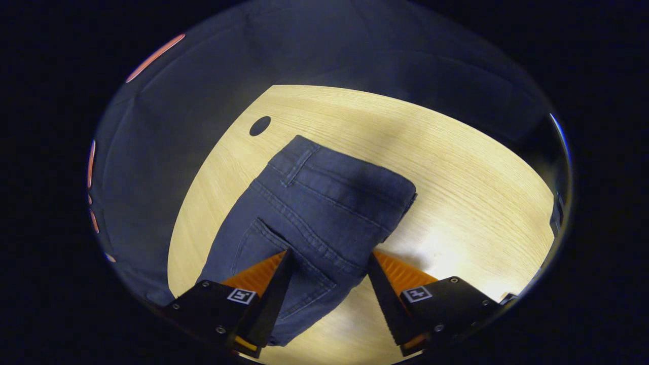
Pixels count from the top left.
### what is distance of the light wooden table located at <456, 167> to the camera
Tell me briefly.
The depth is 13.6 cm.

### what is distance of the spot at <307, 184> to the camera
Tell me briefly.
The depth is 17.6 cm.

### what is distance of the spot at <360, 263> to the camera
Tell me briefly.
The depth is 12.8 cm.

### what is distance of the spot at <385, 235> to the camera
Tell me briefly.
The depth is 13.5 cm.

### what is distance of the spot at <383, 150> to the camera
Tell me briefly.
The depth is 17.9 cm.

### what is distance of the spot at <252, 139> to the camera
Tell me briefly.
The depth is 29.2 cm.

